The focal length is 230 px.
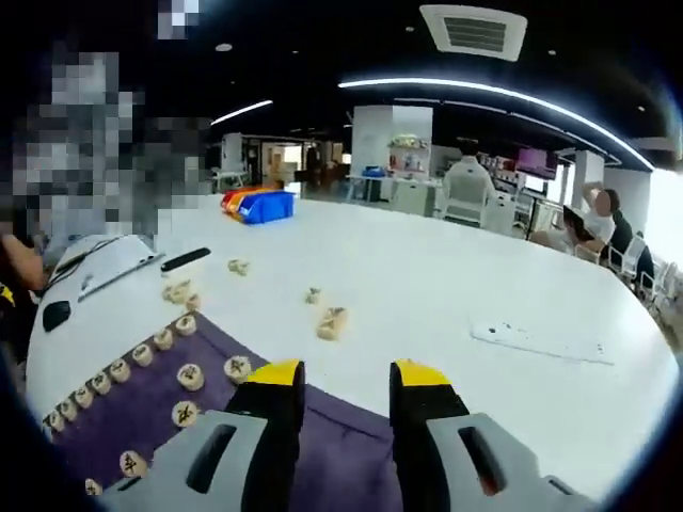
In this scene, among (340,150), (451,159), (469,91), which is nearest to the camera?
(469,91)

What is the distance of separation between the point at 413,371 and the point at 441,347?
6.25 inches

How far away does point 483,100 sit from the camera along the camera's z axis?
3.02 metres

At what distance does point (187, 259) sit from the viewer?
1.210 feet

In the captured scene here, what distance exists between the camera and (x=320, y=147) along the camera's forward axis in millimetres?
4967

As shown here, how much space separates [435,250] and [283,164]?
17.209ft

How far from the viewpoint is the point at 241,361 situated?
183 mm

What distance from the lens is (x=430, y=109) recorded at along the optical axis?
307.7 cm

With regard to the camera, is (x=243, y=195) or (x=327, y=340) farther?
(x=243, y=195)

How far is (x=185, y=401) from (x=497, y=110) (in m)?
5.60

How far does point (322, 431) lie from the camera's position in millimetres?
137

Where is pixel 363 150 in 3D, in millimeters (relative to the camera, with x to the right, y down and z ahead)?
(394, -2510, 4863)

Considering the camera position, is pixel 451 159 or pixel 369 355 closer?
pixel 369 355

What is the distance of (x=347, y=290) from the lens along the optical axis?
1.096 ft

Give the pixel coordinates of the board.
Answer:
(342,453)

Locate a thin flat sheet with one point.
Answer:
(539, 341)

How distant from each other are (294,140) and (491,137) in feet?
15.72

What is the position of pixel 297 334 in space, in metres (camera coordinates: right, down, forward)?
(-0.056, 0.088, 0.242)

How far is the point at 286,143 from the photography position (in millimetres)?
4756
